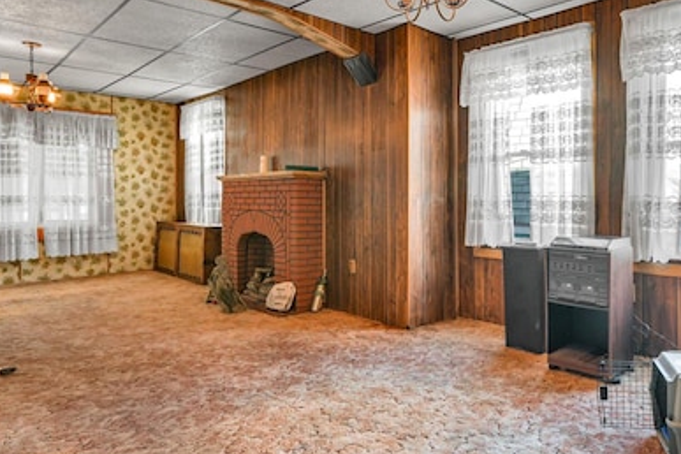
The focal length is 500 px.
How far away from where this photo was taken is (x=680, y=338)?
3.08 meters

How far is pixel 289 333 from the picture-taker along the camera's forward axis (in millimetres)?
4289

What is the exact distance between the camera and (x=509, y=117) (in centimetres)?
403

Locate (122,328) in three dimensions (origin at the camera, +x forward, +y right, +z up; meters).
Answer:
(4.67, -1.81, -0.85)

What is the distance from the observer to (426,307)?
440 cm

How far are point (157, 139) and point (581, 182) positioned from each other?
256 inches

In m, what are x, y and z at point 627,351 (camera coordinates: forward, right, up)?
(3.09, 1.89, -0.82)

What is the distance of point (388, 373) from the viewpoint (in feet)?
10.5

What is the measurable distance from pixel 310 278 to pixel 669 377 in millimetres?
3560

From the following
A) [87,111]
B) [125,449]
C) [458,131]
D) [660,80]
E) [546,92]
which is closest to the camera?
[125,449]

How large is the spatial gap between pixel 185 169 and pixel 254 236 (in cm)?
259

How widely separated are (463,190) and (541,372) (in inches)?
75.0

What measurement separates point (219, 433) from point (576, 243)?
2.27 m

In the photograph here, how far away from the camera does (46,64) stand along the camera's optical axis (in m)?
5.90

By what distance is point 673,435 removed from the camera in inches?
75.0

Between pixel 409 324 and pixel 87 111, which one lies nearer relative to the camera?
pixel 409 324

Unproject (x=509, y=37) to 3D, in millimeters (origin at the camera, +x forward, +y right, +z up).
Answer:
(4055, 1457, 1626)

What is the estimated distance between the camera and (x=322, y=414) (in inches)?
105

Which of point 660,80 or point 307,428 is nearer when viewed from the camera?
point 307,428

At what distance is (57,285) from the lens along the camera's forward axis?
7.02m

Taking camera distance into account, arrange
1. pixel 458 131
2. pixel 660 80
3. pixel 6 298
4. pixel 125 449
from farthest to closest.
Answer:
pixel 6 298 > pixel 458 131 > pixel 660 80 > pixel 125 449

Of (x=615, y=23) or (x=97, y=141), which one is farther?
(x=97, y=141)

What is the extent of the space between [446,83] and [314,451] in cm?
336
